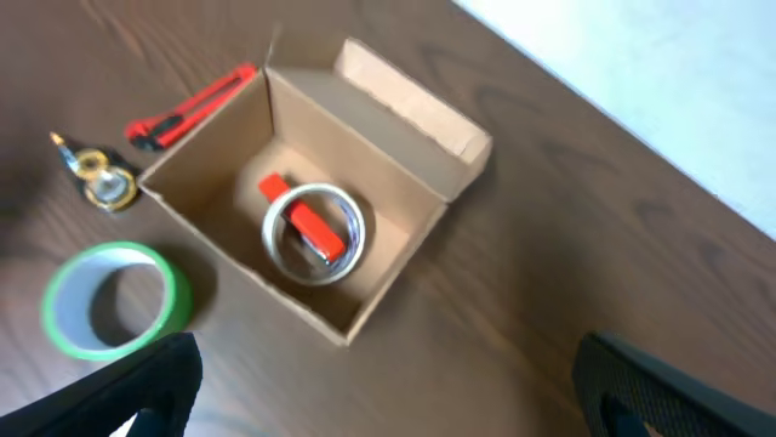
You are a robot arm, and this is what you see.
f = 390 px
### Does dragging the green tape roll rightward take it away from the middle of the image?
no

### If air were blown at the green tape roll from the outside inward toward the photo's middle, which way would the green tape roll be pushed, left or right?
right

